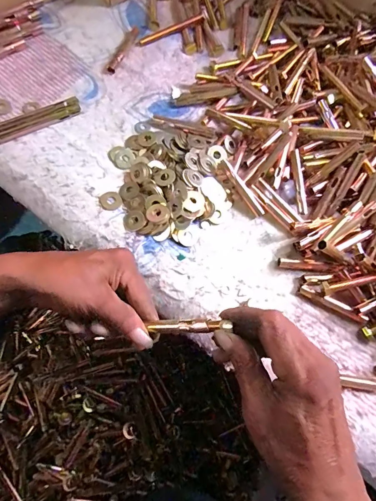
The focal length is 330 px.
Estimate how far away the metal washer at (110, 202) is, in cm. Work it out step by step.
Edges: (98, 201), (122, 201)
True size ≈ 2.8 cm
Size in the image = 122 - 98 = 24 px
Distance = focal length * true size / size in the image = 330 * 2.8 / 24 = 38.5 cm
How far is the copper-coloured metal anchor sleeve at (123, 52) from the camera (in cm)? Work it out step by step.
Edges: (137, 27), (108, 73)
True size ≈ 7.6 cm
Size in the image = sqrt((137 - 108)^2 + (73 - 27)^2) = 54 px
Distance = focal length * true size / size in the image = 330 * 7.6 / 54 = 46.4 cm
